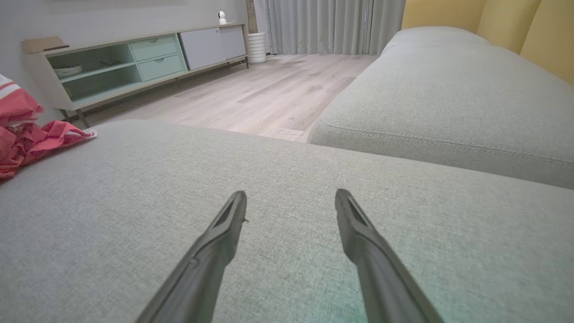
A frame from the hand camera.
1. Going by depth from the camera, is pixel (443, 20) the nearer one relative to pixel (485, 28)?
No
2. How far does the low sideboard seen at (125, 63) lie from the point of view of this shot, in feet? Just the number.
5.5
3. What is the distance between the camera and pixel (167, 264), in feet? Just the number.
0.5
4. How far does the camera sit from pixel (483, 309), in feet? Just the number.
0.3
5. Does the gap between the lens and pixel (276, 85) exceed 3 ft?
Yes
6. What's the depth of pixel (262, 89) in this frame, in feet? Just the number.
6.2
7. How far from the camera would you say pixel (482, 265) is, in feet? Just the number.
0.4
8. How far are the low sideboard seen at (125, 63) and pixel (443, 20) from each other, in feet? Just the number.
8.8
